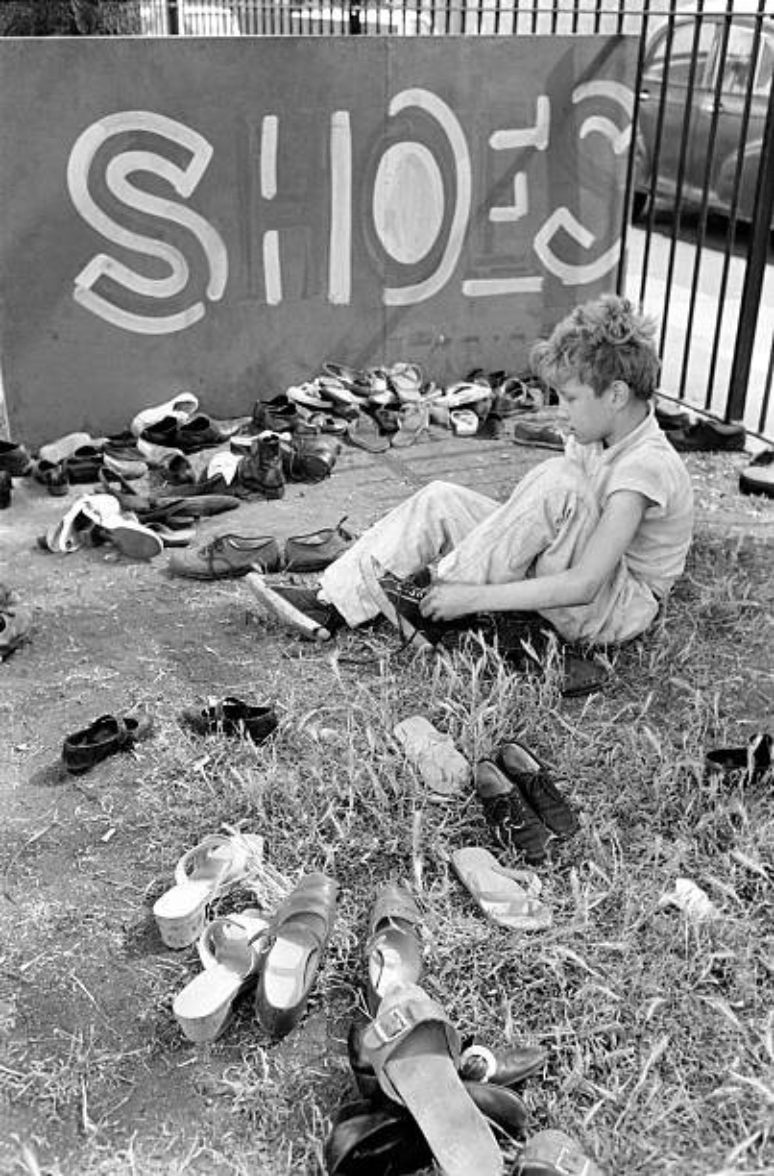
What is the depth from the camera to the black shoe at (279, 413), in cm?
577.7
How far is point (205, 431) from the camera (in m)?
5.656
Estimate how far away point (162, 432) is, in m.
5.602
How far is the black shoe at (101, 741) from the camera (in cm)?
328.9
